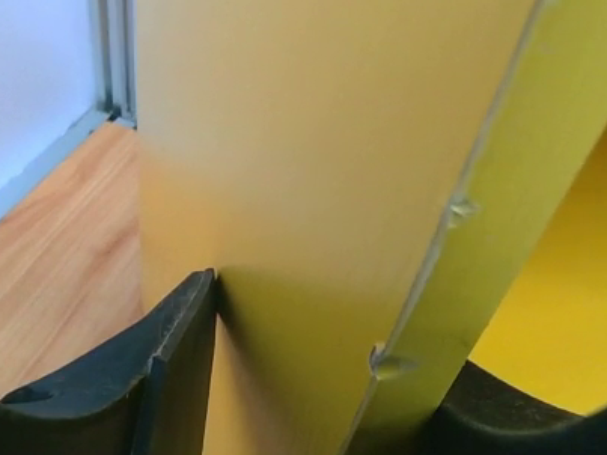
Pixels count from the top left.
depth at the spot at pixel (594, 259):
218 millimetres
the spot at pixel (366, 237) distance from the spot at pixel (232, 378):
68 millimetres
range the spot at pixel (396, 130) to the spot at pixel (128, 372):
51 millimetres
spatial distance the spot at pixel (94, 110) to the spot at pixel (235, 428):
529 millimetres
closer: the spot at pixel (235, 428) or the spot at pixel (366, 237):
the spot at pixel (366, 237)
